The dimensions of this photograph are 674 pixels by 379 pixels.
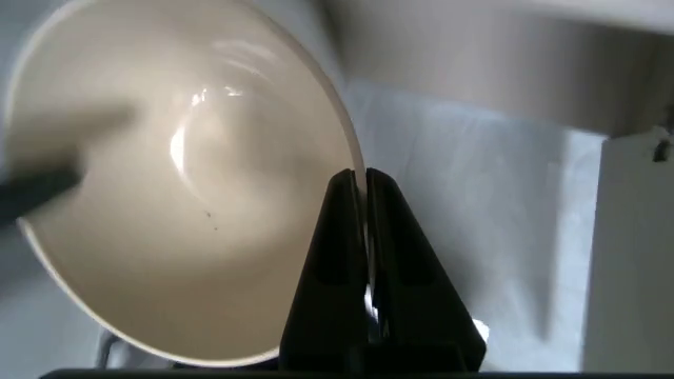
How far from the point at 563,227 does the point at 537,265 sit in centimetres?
8.0

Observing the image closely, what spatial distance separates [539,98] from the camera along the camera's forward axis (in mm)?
494

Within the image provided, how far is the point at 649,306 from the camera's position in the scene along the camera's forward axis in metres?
0.359

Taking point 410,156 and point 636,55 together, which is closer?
point 636,55

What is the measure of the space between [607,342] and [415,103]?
0.446m

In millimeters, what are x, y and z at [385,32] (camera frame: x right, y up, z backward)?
(81, 244, -531)

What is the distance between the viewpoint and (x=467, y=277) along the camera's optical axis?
0.632 metres

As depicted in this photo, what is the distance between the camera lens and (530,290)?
61.1cm

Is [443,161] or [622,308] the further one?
[443,161]

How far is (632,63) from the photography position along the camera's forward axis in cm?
46.0

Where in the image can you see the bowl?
(179, 179)

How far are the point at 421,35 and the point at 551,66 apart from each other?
0.626 feet

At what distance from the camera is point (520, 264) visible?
61.2cm

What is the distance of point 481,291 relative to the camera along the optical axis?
62.8cm

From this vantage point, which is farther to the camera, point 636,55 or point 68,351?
point 68,351

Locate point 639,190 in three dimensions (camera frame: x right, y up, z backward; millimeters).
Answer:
(358, -2, -395)

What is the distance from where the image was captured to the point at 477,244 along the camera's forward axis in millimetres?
624

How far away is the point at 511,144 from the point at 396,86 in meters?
0.238
